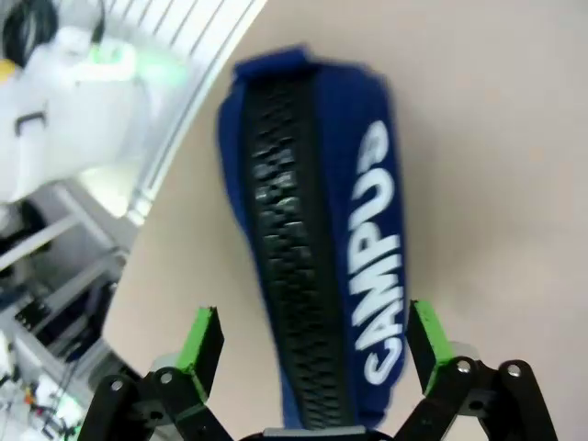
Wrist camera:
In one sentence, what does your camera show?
My camera shows a dark blue zipped pouch on a beige surface just ahead of my gripper, with blurry clutter off to the left.
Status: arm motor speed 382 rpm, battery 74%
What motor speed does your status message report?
382 rpm
How far away does the pouch at (318, 239) sit from the point where this was shot? Round it. Reply in plain English.
About 0.10 meters.
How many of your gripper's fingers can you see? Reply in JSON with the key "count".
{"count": 2}
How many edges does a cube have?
A cube has twelve edges.
How far does pixel (346, 130) lie from the point of view of this shot? Round it. Reply in plain English.
The depth is 0.11 meters.
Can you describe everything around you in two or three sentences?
A navy blue pouch with a black zip strip and white lettering reading CAMPUS lies on a plain beige surface, with my gripper's fingers at the bottom of the view. To the left, beyond the edge of the surface, there is a white slatted rack or basket with whitish items, and a blurry clutter of metal bars and other things below it.
Tell me how far into the scene pixel (67, 117) sits, measured from the camera. Round it. Reply in plain English.
I'd say 0.25 meters.
Is pixel (81, 51) more in the foreground than pixel (405, 379)?
no
